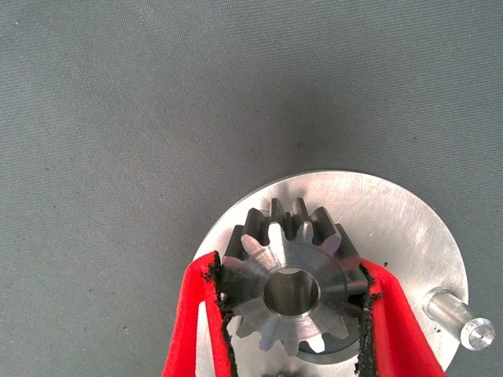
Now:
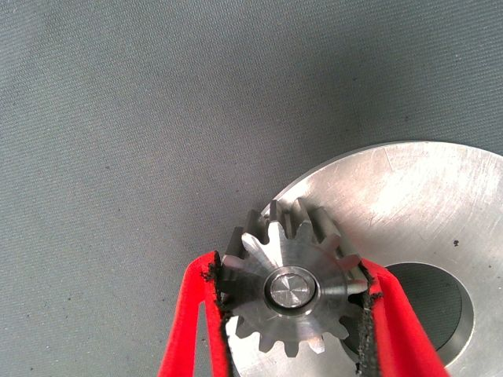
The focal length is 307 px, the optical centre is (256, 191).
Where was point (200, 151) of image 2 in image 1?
[136, 159]
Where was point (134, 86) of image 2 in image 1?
[79, 99]
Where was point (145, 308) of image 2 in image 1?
[74, 300]
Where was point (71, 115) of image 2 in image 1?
[18, 118]
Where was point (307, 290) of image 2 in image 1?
moved
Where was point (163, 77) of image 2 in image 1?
[107, 94]
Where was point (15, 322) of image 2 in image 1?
out of view
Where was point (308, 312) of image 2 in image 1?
moved
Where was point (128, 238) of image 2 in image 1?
[63, 233]
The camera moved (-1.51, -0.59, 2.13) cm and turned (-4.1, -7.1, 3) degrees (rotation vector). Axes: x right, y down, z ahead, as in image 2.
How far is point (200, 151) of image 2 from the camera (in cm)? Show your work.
Match in image 1: (136, 159)
Lens distortion: small
With the camera's turn undone = (136, 159) rotated by (4.1, 7.1, -3) degrees = (175, 143)
Parallax in x = 175 - 200 = -25 px
Pixels from centre = 175 - 256 = -81 px
Depth = (focal length · move right - pixels from centre · move ahead) / parallax = (307 · (-1.51) - (-81) · 2.13) / (-25) = (-463.57 - (-172.53)) / (-25) = -291.04 / (-25) = 11.6 cm
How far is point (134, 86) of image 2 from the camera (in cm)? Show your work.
Match in image 1: (79, 99)
Lens distortion: small
With the camera's turn undone = (79, 99) rotated by (4.1, 7.1, -3) degrees = (118, 89)
Parallax in x = 118 - 134 = -16 px
Pixels from centre = 118 - 256 = -138 px
Depth = (focal length · move right - pixels from centre · move ahead) / parallax = (307 · (-1.51) - (-138) · 2.13) / (-16) = (-463.57 - (-293.94)) / (-16) = -169.63 / (-16) = 10.6 cm
